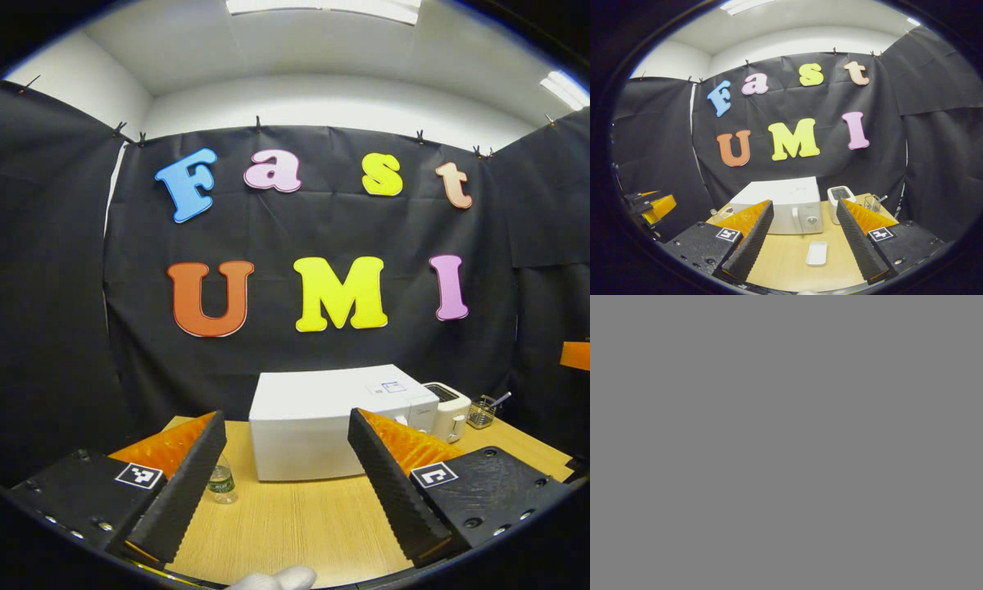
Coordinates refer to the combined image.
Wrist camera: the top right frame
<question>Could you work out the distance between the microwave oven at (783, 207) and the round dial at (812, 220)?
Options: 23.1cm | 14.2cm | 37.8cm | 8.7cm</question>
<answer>14.2cm</answer>
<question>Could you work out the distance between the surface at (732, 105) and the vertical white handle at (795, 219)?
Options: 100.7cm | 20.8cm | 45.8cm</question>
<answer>100.7cm</answer>
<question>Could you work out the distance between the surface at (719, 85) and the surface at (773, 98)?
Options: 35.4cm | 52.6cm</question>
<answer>52.6cm</answer>
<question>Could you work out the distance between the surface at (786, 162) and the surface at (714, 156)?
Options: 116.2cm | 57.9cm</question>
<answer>57.9cm</answer>
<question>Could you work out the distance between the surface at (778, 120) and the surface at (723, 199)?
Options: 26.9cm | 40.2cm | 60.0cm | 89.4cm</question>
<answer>89.4cm</answer>
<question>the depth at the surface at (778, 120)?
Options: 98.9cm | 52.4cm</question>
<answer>98.9cm</answer>
